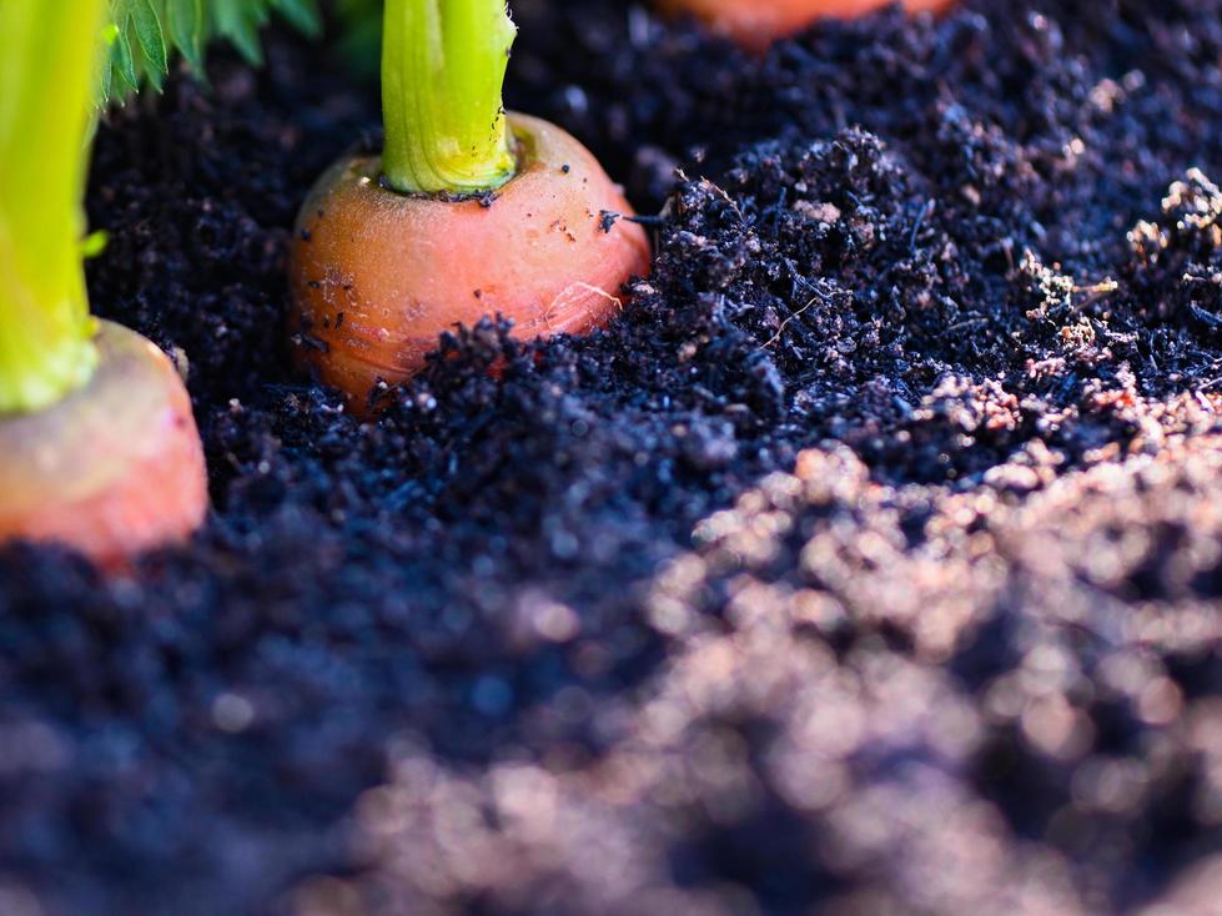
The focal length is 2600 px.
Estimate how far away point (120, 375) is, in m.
0.247
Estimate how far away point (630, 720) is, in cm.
22.2
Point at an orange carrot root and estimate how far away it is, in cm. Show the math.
Location: (457, 262)
Opposite edges: (295, 306), (629, 210)
Span in pixels = sqrt((629 - 295)^2 + (306 - 210)^2) = 348 px
Physical span: about 3.7 cm
Distance = focal length * physical span / span in pixels = 2600 * 3.7 / 348 = 27.6 cm
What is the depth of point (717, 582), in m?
0.238
